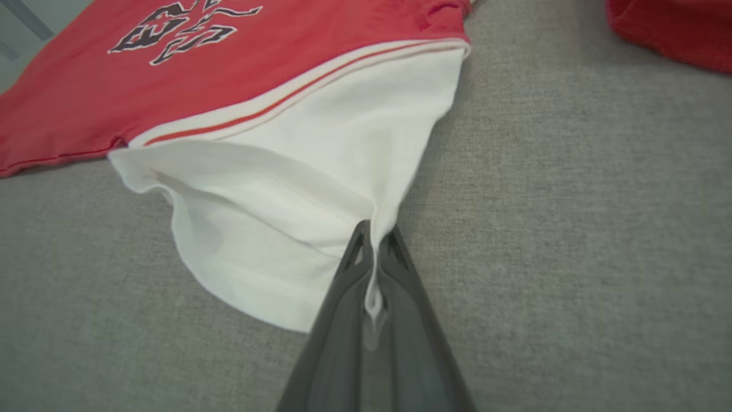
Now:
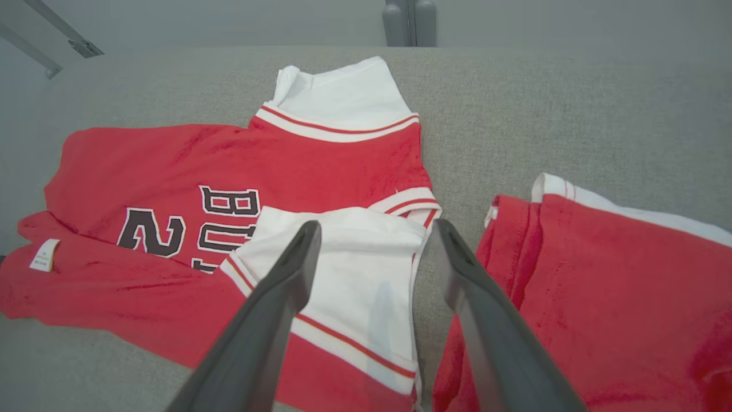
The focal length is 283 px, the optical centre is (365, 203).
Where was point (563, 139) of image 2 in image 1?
out of view
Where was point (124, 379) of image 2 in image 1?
[93, 198]
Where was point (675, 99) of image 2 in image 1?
out of view
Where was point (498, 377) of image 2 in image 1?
on the gripper
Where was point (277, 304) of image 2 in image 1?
on the gripper
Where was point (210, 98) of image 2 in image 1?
out of view
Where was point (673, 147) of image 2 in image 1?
out of view
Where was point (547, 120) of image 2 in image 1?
out of view
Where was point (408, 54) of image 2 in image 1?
out of view
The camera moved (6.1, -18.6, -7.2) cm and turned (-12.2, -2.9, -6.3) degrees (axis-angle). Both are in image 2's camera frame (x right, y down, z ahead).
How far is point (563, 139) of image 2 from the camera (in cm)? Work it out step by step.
In image 1: out of view, so can't triangulate
Depth: about 21.3 cm
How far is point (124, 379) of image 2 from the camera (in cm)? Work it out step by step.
In image 1: (93, 198)
Lens distortion: too large to triangulate
Depth: about 21.2 cm
